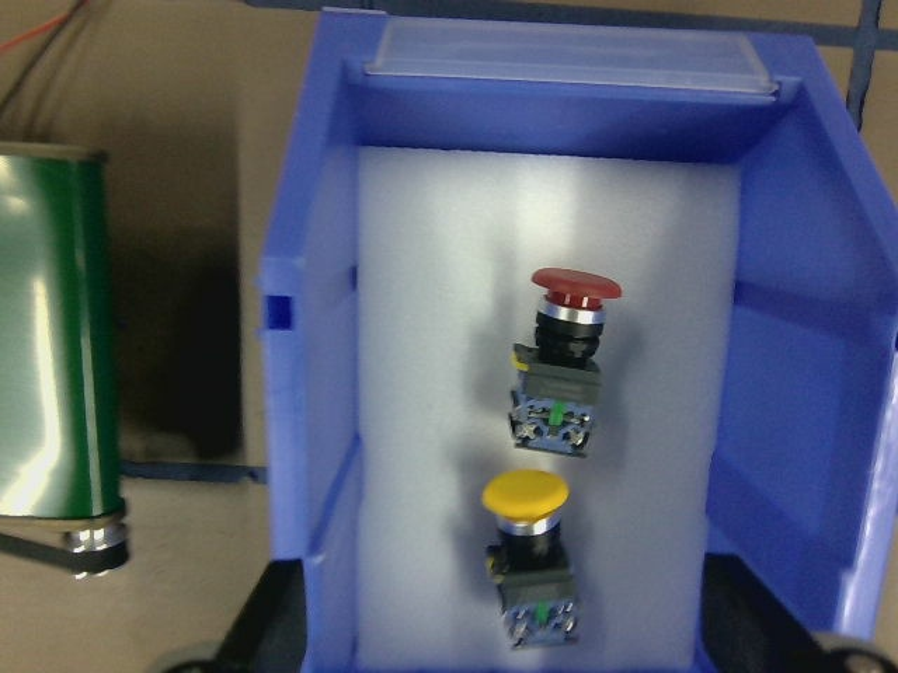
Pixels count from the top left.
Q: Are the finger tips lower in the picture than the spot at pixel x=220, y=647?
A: No.
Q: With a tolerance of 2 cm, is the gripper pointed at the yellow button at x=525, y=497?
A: No.
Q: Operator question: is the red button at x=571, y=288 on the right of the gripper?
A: Yes.
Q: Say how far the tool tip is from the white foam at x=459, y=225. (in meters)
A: Approx. 0.187 m.
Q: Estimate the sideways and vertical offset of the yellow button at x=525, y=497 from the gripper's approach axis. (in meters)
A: Right 0.023 m / down 0.034 m.
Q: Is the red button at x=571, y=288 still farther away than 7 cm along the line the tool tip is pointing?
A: Yes.
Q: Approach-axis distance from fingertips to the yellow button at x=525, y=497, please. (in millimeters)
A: Approx. 152 mm.
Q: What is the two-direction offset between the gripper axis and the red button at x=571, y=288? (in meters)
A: Right 0.040 m / up 0.068 m.
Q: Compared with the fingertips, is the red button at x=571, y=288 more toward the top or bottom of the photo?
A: Top.
